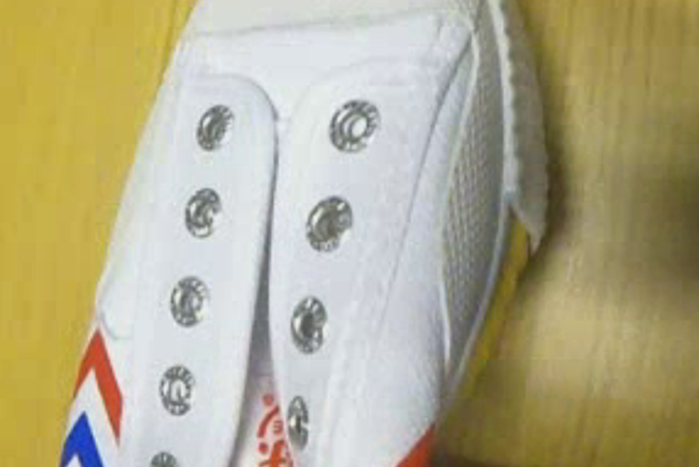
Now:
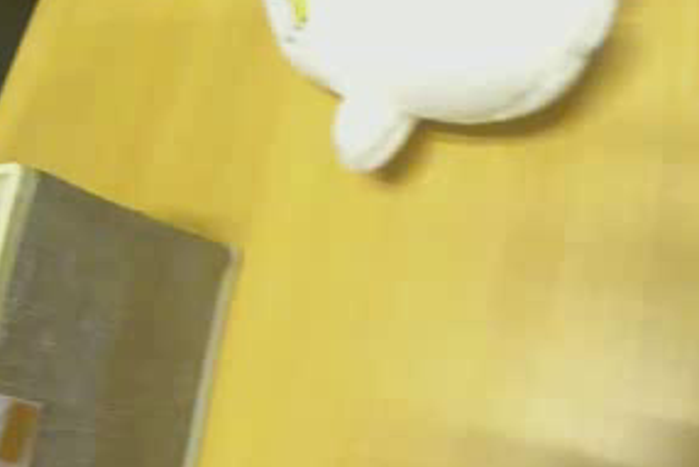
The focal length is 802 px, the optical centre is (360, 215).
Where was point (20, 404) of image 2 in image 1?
out of view
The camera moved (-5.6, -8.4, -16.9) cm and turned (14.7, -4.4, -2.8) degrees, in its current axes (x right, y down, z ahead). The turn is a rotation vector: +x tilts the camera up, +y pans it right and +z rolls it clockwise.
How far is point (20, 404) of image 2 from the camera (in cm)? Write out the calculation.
Match in image 1: out of view, so can't triangulate
Depth ≈ 30.9 cm
